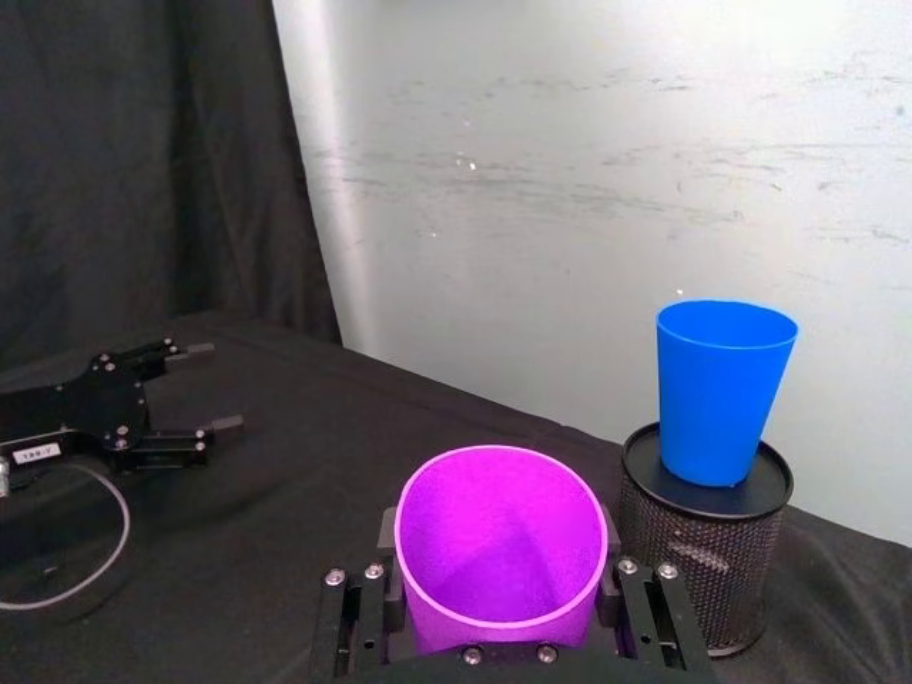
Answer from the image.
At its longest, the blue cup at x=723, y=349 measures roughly 9.5 centimeters.
